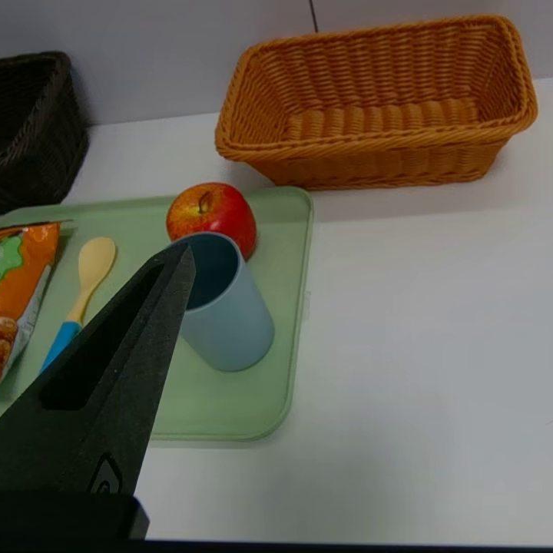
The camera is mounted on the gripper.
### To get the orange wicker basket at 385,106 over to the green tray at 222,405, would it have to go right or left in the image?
Left.

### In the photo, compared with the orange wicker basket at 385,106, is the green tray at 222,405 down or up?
Down.

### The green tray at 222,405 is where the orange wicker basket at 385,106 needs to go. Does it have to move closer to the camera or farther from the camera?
Closer.

